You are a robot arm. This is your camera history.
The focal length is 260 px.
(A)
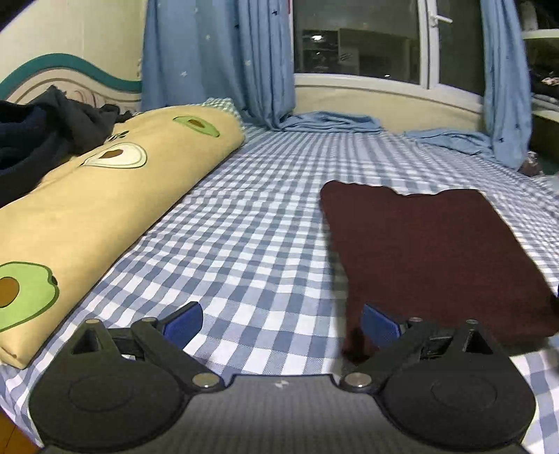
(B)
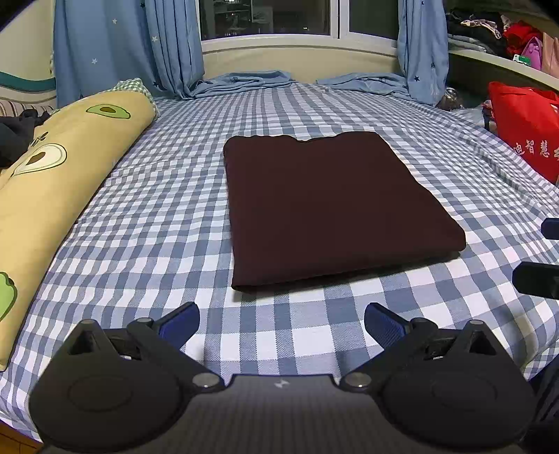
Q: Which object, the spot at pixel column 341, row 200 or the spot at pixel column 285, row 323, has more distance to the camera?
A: The spot at pixel column 341, row 200
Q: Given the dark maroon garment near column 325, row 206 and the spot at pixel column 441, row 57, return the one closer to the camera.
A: The dark maroon garment near column 325, row 206
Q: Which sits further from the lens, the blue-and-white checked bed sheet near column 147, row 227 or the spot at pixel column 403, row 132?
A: The spot at pixel column 403, row 132
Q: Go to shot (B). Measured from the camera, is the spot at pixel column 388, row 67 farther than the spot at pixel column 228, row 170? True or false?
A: True
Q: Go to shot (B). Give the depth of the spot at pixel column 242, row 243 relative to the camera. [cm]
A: 24.7 cm
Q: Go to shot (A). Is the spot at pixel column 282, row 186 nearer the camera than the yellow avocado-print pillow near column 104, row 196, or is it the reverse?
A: The yellow avocado-print pillow near column 104, row 196
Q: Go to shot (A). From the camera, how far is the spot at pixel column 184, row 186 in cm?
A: 49.3 cm
